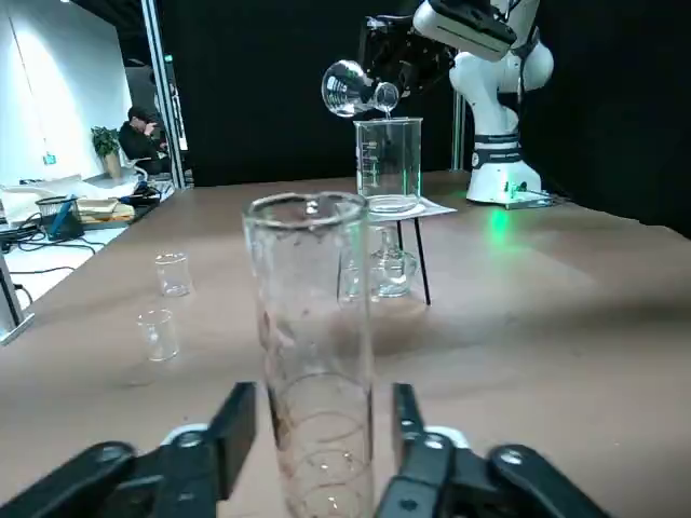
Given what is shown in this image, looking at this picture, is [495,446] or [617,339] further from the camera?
[617,339]

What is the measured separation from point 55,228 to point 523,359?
43.56 inches

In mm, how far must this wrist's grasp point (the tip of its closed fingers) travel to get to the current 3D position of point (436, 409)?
256

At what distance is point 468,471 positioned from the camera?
4.01 inches

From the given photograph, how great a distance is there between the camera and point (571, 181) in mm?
1135

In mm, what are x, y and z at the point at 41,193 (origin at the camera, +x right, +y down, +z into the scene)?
(-816, -190, 1107)

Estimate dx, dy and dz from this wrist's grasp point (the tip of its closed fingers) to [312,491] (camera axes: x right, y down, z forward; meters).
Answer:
(-0.005, 0.035, 0.002)

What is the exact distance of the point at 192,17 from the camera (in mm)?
1447

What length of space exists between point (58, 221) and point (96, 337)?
67.0 centimetres

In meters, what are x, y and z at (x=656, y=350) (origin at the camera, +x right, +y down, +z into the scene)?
(0.338, 0.093, 0.453)

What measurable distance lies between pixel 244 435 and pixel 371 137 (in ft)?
1.53

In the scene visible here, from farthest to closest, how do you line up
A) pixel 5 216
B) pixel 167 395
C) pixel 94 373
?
pixel 5 216, pixel 94 373, pixel 167 395

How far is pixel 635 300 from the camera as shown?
0.56m

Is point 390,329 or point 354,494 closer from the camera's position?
point 354,494

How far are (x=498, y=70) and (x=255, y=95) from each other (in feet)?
3.01

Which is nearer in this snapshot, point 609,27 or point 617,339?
point 617,339

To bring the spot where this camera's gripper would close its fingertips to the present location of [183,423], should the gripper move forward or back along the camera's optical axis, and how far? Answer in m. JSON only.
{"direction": "forward", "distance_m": 0.224}

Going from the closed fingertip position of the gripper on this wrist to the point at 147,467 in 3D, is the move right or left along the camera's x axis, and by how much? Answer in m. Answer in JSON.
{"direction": "left", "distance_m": 0.042}

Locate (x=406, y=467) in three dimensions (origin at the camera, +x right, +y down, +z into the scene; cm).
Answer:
(1.3, 4.6, 9.5)

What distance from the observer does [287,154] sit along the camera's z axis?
1.66 m

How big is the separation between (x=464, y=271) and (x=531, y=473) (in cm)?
62.1

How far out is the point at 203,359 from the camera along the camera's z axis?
1.570 feet

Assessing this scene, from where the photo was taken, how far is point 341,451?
15.2 centimetres

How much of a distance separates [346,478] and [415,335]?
1.184 feet

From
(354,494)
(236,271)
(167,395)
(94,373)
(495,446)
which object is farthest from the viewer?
(236,271)

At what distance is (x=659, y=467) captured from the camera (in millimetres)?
310

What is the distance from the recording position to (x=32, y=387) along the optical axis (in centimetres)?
44.1
